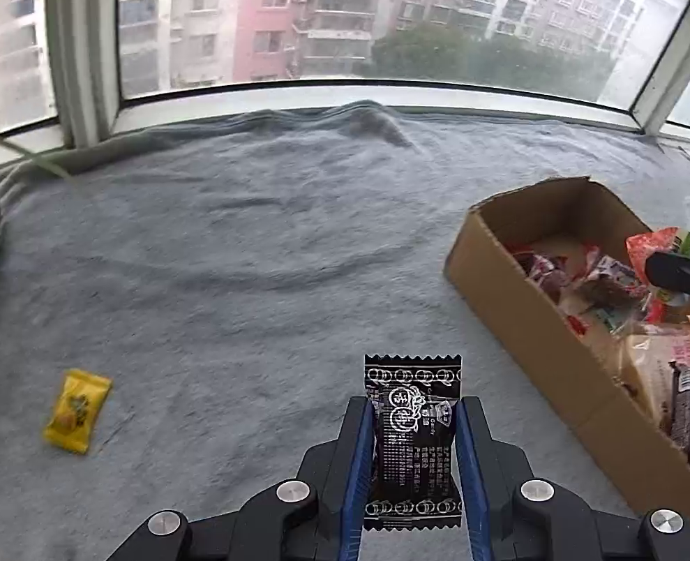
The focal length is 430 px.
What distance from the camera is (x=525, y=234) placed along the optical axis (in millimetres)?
334

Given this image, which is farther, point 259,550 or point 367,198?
point 367,198

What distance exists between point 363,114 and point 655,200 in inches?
16.57

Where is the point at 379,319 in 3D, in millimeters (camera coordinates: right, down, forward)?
(22, 25, 277)

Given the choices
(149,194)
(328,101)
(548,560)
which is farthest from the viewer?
(328,101)

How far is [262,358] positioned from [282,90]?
12.23 inches

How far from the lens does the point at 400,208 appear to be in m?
0.357

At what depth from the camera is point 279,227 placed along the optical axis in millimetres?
320

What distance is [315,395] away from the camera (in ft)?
0.774

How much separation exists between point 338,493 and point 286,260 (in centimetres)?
23.2

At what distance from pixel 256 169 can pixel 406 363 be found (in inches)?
11.30

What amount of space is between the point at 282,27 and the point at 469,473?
441 mm

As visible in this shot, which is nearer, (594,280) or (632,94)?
(594,280)

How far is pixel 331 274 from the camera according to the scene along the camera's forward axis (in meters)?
0.297

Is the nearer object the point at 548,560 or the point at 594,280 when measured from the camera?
the point at 548,560

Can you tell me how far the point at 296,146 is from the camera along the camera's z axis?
0.396 metres

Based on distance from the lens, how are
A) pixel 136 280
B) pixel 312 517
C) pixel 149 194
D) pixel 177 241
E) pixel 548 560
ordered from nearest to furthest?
pixel 548 560, pixel 312 517, pixel 136 280, pixel 177 241, pixel 149 194

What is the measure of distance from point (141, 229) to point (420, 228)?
22.0 centimetres

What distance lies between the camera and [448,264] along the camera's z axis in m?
0.303

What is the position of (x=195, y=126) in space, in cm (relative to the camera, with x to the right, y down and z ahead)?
(-15.1, -14.9, 38.5)

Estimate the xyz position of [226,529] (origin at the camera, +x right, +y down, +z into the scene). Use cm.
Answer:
(-2.5, 4.7, 7.1)

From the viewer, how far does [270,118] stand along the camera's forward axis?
40.4 cm

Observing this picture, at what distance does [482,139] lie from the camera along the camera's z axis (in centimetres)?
47.4
